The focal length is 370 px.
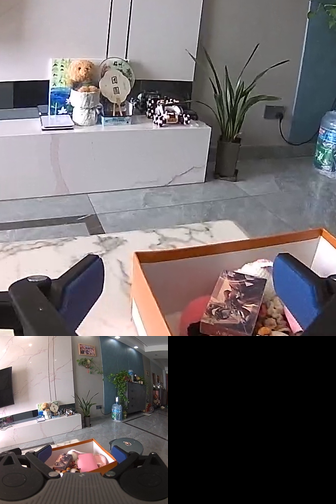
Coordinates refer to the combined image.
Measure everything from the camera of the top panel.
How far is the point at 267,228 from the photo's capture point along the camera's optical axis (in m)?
1.589

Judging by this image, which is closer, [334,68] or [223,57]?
[223,57]

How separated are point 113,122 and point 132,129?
4.36 inches

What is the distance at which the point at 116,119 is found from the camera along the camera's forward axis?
1766mm

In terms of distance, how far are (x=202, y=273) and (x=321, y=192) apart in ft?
5.671

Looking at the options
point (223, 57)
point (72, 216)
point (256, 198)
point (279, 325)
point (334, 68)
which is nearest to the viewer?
point (279, 325)

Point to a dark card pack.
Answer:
(233, 310)

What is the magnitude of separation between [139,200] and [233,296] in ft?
4.386

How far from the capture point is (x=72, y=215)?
1550 mm

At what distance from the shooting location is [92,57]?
5.783 feet

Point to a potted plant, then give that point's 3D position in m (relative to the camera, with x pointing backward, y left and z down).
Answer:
[231, 120], at (-1.964, -0.341, -0.255)

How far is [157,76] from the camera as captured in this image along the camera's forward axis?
6.341ft

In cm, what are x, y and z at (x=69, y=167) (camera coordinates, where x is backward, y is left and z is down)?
(-165.2, 45.4, -0.2)

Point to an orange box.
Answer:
[154,332]

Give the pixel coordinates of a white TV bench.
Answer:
[31, 160]

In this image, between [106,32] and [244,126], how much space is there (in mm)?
1055

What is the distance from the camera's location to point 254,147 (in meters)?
2.394

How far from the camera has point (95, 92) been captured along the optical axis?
65.82 inches

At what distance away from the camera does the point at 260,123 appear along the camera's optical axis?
234.0 centimetres

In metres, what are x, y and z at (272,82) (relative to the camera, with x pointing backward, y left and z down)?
(-2.255, -0.663, -0.548)

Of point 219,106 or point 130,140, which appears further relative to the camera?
point 219,106
